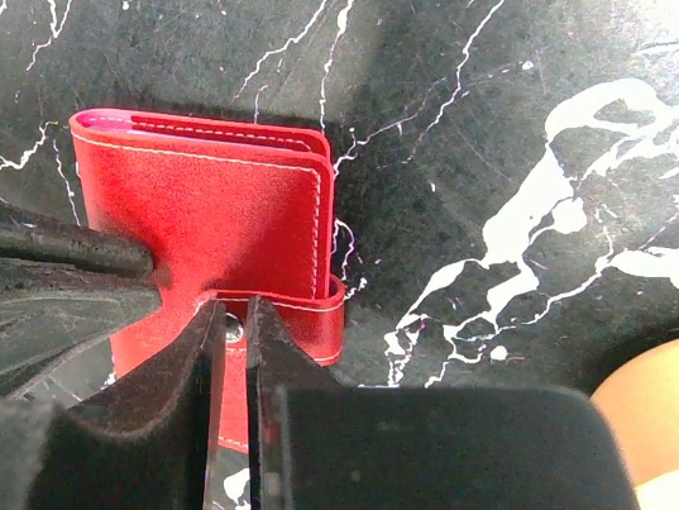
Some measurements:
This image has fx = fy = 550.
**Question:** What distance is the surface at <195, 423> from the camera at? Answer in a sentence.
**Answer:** The depth at the surface at <195, 423> is 8.8 cm.

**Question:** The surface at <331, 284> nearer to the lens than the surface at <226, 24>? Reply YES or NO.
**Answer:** NO.

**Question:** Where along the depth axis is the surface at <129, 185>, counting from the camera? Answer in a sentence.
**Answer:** The surface at <129, 185> lies at roughly 14.3 cm from the camera.

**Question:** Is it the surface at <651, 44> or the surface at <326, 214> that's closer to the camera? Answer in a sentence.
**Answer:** Between the surface at <651, 44> and the surface at <326, 214>, the one that comes first in depth is the surface at <651, 44>.

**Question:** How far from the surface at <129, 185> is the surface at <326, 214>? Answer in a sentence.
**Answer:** As the crow flies, the surface at <326, 214> to the surface at <129, 185> is 5.5 cm.

